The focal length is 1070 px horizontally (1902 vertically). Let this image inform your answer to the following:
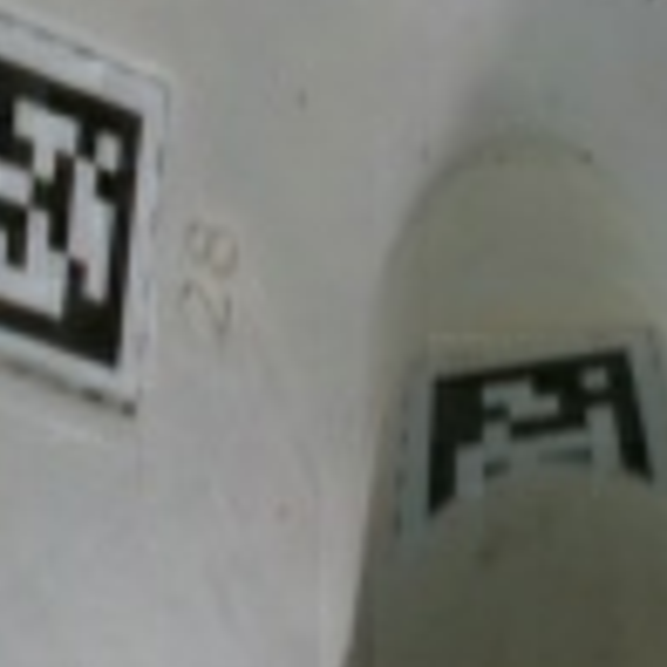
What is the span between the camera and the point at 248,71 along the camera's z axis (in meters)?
0.139

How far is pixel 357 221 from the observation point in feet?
0.464

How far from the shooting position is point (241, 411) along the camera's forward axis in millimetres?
148

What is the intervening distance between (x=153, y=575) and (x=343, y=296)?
0.114 ft

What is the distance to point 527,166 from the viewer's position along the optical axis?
13.4 centimetres

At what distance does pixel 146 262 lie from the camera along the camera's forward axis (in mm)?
145

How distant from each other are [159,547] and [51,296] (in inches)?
0.94

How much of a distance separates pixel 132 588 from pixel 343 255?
0.040m

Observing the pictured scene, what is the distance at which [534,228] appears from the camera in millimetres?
114

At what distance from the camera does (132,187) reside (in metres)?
0.143

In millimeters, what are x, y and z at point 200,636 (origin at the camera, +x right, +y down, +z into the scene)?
(-18, 24, 154)

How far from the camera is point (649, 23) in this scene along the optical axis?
0.437ft

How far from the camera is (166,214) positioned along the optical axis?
0.144 m

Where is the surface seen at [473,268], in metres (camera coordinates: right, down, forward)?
(0.014, -0.004, 0.108)

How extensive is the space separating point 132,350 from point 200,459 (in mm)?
12

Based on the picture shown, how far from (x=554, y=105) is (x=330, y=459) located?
4.1 cm

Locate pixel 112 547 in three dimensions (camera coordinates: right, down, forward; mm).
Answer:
(-30, 16, 153)

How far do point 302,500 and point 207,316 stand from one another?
0.019 meters
